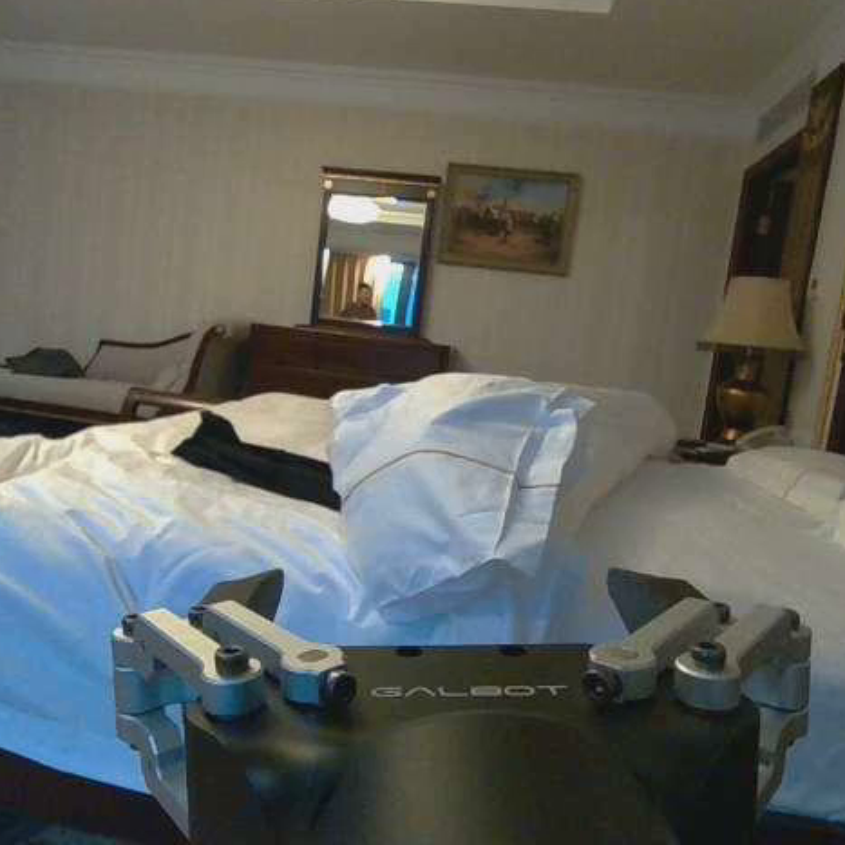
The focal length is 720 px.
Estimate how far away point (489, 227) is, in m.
4.331
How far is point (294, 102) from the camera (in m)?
4.406
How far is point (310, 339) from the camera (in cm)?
403.4
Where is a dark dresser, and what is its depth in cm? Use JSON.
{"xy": [306, 360], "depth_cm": 404.6}
